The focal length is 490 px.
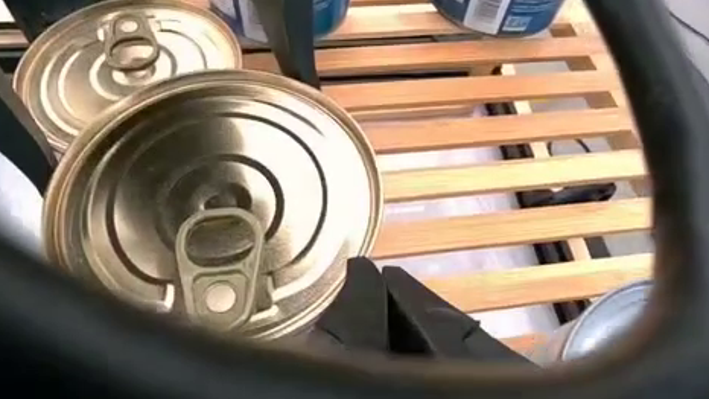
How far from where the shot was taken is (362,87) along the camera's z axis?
249 mm

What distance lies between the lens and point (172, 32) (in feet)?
0.66

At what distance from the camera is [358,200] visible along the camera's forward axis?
132mm

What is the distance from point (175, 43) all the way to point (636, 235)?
213mm

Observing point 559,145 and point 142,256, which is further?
point 559,145

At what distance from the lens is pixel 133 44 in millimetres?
195

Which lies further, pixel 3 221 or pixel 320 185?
pixel 3 221

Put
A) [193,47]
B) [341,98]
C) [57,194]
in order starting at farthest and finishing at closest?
1. [341,98]
2. [193,47]
3. [57,194]

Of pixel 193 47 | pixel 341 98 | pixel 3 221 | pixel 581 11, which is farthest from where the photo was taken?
pixel 3 221

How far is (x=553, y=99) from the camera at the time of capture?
0.860 feet

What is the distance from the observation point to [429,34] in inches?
10.95

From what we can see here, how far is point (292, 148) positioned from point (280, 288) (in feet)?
0.13

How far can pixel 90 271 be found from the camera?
4.60 inches

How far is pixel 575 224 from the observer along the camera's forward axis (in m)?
0.22

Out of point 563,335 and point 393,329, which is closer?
point 393,329

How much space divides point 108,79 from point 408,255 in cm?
13.8

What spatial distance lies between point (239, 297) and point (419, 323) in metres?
0.06

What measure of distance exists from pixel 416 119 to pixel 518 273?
0.298 ft

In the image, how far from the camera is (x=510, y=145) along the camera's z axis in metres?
0.25

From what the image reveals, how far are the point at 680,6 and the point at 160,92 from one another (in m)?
2.46

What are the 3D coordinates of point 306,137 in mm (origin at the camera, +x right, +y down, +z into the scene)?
(-14, -17, 138)

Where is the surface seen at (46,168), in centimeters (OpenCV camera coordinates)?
(-8.5, -0.9, 13.1)

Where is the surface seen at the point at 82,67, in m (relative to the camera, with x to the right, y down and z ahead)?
(-0.107, -0.052, 0.188)
